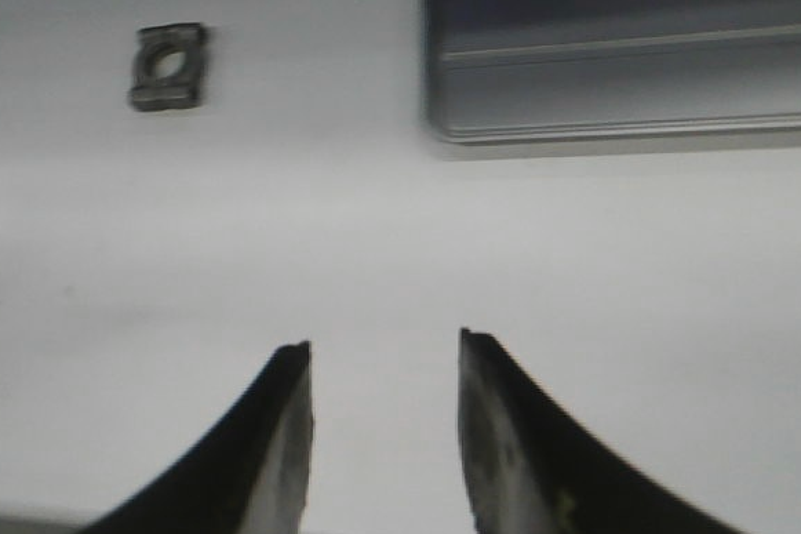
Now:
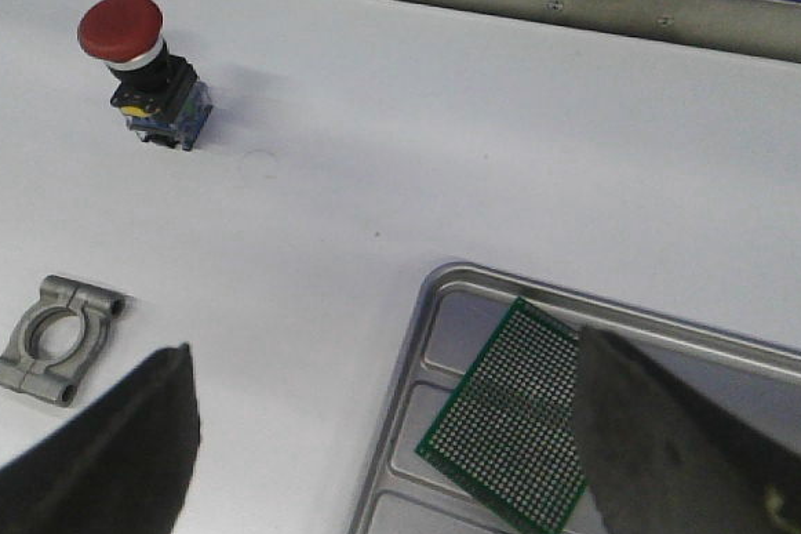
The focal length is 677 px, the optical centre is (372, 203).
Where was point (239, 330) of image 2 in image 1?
[296, 19]
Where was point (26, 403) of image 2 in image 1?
[166, 115]
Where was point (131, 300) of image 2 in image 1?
[211, 29]
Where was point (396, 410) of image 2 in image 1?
[428, 21]
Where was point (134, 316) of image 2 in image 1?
[218, 39]
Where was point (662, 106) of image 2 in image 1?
out of view
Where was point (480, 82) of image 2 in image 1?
out of view
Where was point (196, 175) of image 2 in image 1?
out of view
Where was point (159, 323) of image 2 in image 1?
[235, 36]
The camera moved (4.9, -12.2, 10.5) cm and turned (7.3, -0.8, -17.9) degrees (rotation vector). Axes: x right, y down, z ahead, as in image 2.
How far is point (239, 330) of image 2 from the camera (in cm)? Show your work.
Match in image 1: (296, 19)
Lens distortion: small
Without the rotation = (296, 19) rotated by (-7.3, 0.8, 17.9) degrees = (353, 95)
Disparity in y = 95 - 330 = -235 px
Pixels from centre = 95 - 203 = -108 px
Depth = (focal length · move down - pixels from centre · move ahead) / disparity = (677 · (-12.2) - (-108) · 10.5) / (-235) = (-8259.4 - (-1134)) / (-235) = -7125.4 / (-235) = 30.3 cm
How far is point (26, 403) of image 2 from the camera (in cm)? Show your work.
Match in image 1: (166, 115)
Lens distortion: small
Without the rotation = (166, 115) rotated by (-7.3, 0.8, 17.9) degrees = (202, 144)
Disparity in y = 144 - 403 = -259 px
Pixels from centre = 144 - 203 = -59 px
Depth = (focal length · move down - pixels from centre · move ahead) / disparity = (677 · (-12.2) - (-59) · 10.5) / (-259) = (-8259.4 - (-619.5)) / (-259) = -7639.9 / (-259) = 29.5 cm
